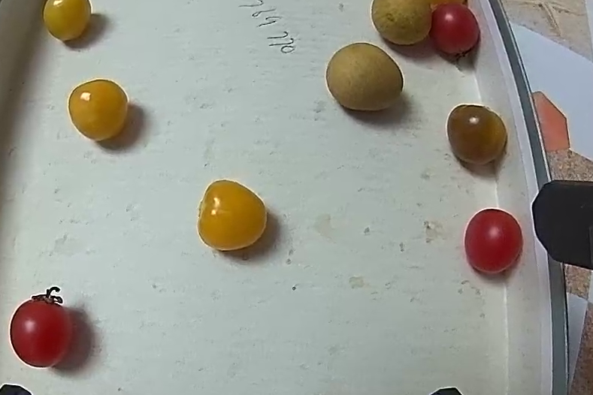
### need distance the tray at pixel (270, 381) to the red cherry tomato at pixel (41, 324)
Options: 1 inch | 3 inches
3 inches

